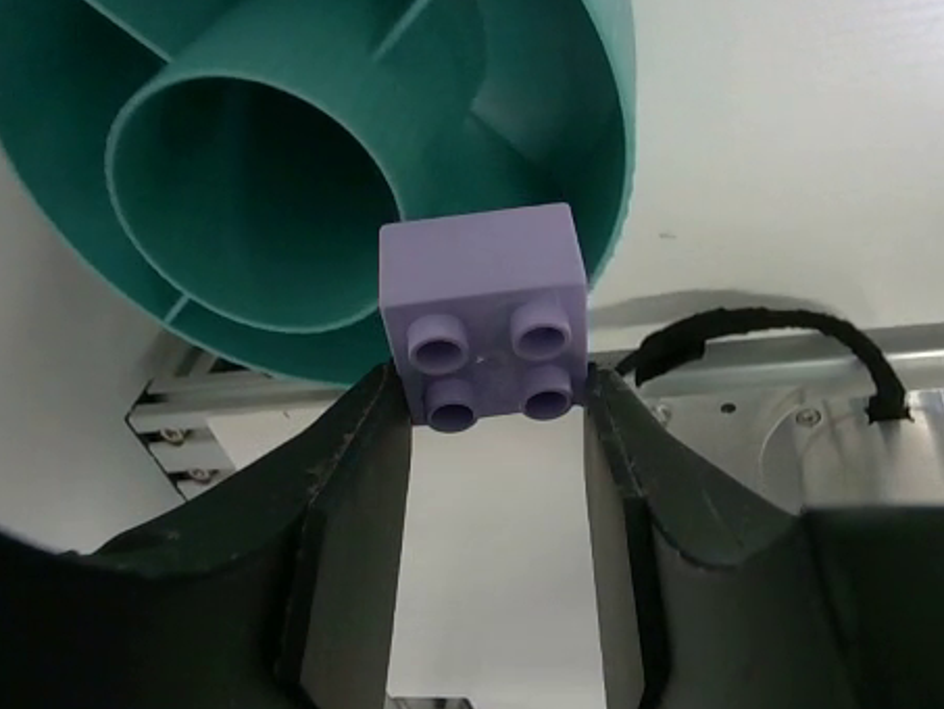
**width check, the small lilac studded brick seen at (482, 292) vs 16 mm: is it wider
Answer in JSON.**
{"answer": true}

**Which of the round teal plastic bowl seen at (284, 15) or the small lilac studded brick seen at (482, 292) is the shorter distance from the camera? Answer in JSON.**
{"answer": "small lilac studded brick"}

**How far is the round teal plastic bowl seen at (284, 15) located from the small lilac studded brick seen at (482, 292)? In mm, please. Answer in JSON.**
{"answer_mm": 79}

